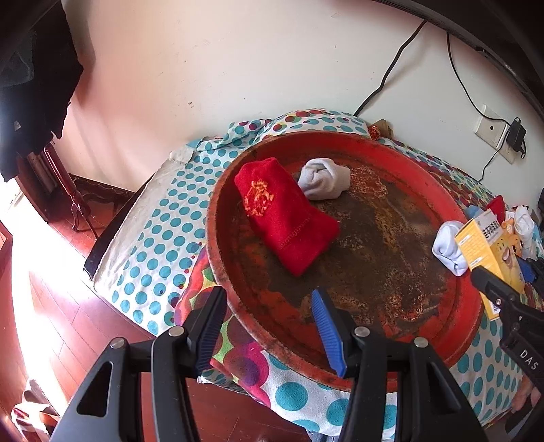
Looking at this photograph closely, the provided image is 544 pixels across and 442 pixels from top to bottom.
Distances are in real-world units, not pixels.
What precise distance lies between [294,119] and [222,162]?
0.766 ft

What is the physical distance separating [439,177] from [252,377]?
45.2cm

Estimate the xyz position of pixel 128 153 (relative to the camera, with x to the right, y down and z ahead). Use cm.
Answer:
(-63.2, -36.9, 73.5)

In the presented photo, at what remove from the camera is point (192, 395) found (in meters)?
0.54

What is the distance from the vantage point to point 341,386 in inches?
3.73

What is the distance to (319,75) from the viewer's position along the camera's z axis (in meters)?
0.34

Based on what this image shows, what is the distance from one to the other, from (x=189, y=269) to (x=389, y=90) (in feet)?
1.75

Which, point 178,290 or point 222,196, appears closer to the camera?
point 222,196

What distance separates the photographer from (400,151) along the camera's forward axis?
0.34m

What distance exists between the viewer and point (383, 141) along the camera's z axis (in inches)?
13.92

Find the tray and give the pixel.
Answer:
[469, 306]

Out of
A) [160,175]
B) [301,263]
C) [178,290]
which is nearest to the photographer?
[301,263]

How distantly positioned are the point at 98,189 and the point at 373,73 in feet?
5.25

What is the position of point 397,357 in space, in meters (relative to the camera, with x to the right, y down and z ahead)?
(0.051, 0.048, 0.060)

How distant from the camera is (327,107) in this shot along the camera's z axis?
0.39m

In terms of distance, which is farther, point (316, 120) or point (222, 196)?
point (316, 120)

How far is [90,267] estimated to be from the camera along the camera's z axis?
325 millimetres

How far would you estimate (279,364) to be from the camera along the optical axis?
135 mm
